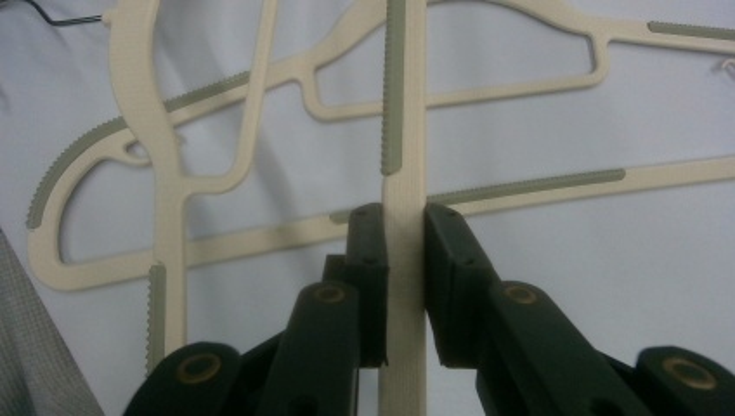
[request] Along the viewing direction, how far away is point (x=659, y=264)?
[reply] It's about 7.7 inches away.
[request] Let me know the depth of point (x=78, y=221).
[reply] I'd say 6.8 inches.
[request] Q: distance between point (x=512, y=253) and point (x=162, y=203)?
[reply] About 6.7 inches, straight-line.
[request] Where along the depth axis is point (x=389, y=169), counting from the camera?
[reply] Estimated at 3.6 inches.
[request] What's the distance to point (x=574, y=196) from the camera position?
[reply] Around 7.5 inches.
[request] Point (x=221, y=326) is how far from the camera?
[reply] About 7.0 inches.
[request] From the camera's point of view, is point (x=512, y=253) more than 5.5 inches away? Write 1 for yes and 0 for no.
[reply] 1
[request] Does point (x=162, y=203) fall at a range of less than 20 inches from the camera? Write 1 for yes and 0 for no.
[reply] 1
